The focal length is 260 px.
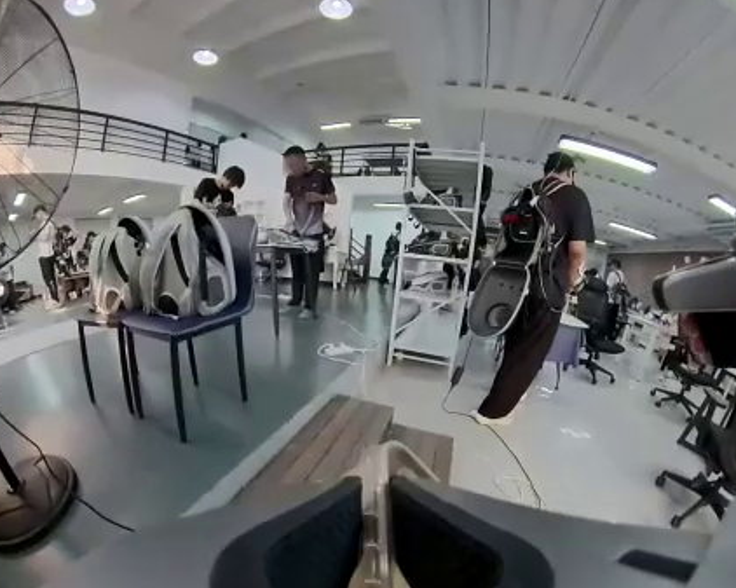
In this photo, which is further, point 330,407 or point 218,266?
point 330,407

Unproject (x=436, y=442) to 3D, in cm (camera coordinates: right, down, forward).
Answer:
(36.0, 74.9, 117.8)

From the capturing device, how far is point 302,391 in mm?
1215

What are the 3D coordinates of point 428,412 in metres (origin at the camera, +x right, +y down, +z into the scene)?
(0.407, 0.781, 1.602)

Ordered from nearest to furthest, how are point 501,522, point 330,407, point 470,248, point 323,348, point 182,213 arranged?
point 501,522, point 182,213, point 330,407, point 323,348, point 470,248

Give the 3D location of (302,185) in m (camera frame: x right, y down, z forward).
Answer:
(-0.637, -1.085, 2.573)

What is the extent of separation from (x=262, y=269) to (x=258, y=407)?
485.1cm

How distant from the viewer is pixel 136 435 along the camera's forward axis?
716 millimetres

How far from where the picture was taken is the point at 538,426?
4.818ft

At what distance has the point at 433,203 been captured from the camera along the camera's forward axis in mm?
2287

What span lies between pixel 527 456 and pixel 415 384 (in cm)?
99.5

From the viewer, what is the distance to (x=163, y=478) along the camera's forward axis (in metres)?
0.562

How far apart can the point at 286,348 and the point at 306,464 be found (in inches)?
40.52

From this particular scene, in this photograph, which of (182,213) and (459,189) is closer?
(182,213)

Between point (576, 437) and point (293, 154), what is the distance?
3.371m

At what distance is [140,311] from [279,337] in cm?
117.9

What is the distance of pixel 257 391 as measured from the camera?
1.162 m

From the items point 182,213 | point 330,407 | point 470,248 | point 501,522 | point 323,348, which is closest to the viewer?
point 501,522

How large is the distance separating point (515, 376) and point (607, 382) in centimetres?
201.5

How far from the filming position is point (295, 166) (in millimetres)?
2525

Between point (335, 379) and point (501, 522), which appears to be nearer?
point (501, 522)

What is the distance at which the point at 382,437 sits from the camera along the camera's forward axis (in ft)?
3.530

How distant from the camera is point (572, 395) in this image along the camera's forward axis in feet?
6.336
